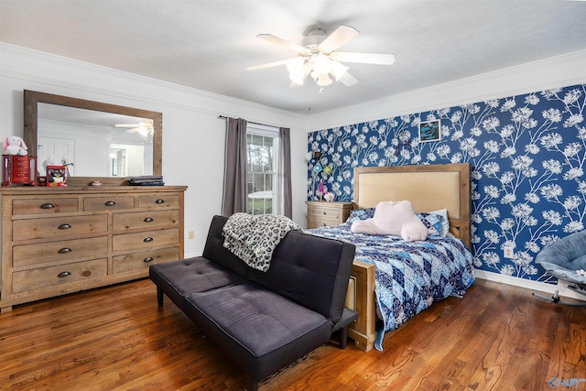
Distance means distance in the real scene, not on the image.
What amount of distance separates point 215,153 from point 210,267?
2115mm

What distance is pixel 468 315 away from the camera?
8.03 feet

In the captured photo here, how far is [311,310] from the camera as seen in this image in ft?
5.67

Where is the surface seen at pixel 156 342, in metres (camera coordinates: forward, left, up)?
(2.01, 0.97, -1.04)

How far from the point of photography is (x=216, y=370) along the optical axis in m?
1.71

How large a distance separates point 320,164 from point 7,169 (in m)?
4.08

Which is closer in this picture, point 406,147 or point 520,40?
point 520,40

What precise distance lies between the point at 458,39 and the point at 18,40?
3.97 metres

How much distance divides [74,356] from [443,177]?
12.9ft

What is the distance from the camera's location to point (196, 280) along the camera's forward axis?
7.18 ft

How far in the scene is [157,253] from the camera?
3223 mm

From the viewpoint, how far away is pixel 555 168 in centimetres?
288

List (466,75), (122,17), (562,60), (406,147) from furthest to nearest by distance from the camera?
1. (406,147)
2. (466,75)
3. (562,60)
4. (122,17)

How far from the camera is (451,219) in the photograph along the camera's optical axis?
3.43 m

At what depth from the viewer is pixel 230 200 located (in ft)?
13.8

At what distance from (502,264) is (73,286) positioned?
14.9ft

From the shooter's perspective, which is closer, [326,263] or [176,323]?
[326,263]

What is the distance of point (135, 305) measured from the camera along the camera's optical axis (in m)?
2.59

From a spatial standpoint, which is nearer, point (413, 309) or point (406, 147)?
point (413, 309)

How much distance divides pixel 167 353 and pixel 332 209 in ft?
10.2

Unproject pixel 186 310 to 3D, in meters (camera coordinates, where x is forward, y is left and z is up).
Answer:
(1.92, 0.73, -0.79)

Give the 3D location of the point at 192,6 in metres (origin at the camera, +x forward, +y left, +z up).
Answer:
(2.05, 0.73, 1.37)

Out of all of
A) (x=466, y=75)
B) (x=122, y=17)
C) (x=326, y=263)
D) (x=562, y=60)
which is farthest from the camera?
(x=466, y=75)
